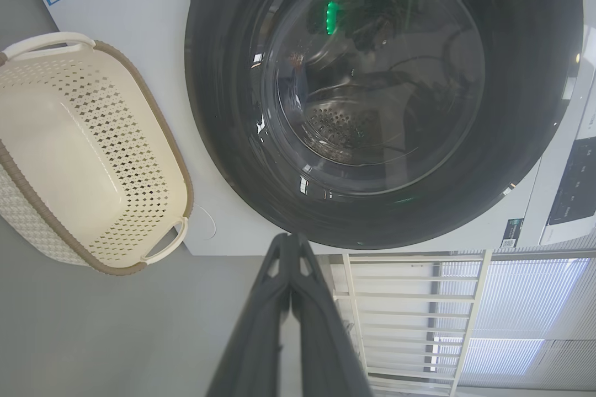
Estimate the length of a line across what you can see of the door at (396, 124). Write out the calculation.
Actual size ≈ 45.4 cm
Edge pixels: (196, 124), (559, 124)
Apparent size = 559 - 196 = 363 px
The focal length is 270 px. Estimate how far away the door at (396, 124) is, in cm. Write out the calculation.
Distance = focal length · actual size / apparent size = 270 · 45.4 / 363 = 33.8 cm
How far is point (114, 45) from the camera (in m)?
0.37
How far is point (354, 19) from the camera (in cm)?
33.5
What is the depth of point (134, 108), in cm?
40.7
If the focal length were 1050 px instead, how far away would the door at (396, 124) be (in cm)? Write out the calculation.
Distance = focal length · actual size / apparent size = 1050 · 45.4 / 363 = 131.3 cm
